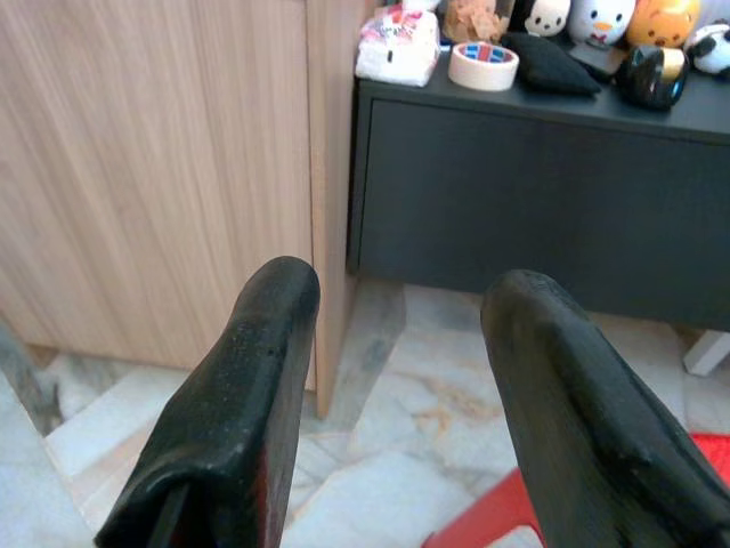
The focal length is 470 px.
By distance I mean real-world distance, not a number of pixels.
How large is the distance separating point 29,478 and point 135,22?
2.498ft

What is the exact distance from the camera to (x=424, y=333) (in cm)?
104.8

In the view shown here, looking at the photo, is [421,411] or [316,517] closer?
[316,517]

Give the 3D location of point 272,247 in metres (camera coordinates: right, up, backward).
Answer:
(-0.120, 0.029, -0.587)

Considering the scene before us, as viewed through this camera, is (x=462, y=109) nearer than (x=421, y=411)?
Yes

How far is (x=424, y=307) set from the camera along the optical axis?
1.105 metres

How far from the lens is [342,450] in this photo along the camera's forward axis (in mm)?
840

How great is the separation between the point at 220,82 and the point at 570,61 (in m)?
0.498

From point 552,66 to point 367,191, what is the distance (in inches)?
12.28

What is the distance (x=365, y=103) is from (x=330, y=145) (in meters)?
0.139

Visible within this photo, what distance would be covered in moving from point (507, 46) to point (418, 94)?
21.2 centimetres

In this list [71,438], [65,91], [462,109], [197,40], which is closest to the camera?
[197,40]

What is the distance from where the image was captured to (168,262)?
639 mm

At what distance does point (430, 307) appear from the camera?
1.107 meters

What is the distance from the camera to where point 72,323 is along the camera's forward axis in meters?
0.786

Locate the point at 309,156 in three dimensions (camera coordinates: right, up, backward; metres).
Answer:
(-0.060, 0.119, -0.489)

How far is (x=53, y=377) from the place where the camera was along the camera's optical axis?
908 mm

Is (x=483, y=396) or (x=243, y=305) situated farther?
(x=483, y=396)

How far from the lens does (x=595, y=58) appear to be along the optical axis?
71.2 cm

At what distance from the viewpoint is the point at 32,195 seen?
0.590 meters

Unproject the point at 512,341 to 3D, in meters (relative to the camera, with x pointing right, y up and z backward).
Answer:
(0.028, -0.014, -0.090)

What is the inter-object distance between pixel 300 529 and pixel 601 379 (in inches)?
31.38

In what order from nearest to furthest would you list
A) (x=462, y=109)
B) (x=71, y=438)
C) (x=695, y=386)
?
(x=462, y=109), (x=71, y=438), (x=695, y=386)
